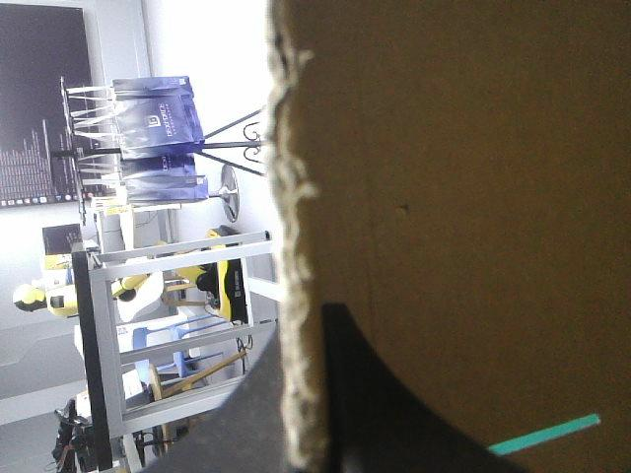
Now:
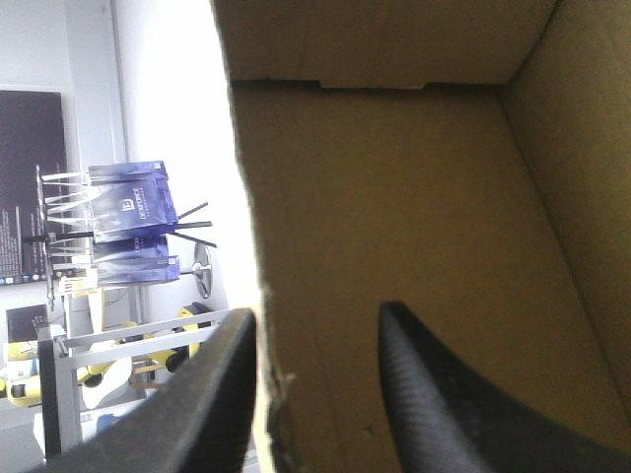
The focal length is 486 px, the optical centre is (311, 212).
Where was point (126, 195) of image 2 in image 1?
[152, 111]
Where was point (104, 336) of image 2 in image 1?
[136, 253]
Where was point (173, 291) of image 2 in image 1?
[201, 214]
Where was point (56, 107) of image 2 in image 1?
[78, 22]
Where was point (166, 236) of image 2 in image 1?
[193, 156]
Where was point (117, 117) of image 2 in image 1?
[140, 34]
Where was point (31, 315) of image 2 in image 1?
[65, 233]
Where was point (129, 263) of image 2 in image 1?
[158, 181]
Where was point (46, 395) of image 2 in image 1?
[83, 307]
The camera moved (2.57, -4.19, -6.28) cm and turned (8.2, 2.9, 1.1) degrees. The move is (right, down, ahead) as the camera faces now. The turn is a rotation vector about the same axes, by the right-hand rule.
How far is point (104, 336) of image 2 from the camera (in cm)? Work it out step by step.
In image 1: (136, 253)
Lens distortion: small
Without the rotation = (136, 253) rotated by (-8.2, -2.9, -1.1) degrees = (105, 330)
Parallax in y = 330 - 336 = -6 px, too small to triangulate
Depth: about 222.3 cm
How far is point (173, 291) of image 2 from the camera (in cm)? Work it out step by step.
In image 1: (201, 214)
Lens distortion: small
Without the rotation = (201, 214) rotated by (-8.2, -2.9, -1.1) degrees = (174, 287)
Parallax in y = 287 - 291 = -4 px, too small to triangulate
Depth: about 370.5 cm
